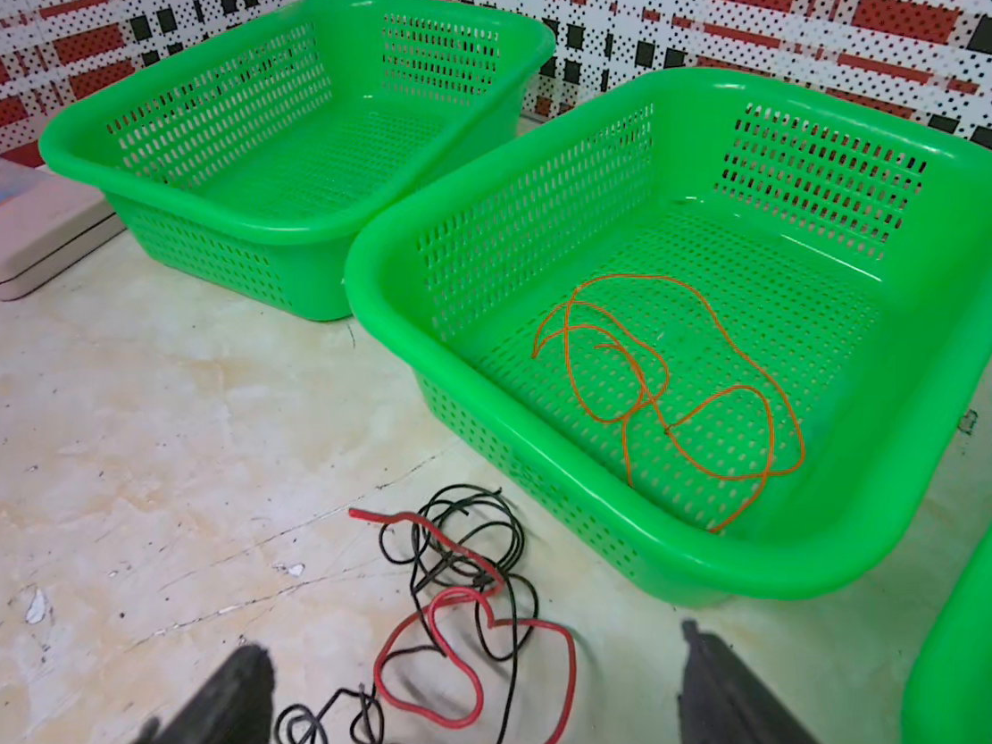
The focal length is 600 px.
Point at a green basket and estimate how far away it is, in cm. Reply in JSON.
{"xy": [853, 231], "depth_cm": 43.9}
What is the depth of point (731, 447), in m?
0.339
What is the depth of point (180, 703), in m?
0.253
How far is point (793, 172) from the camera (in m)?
0.455
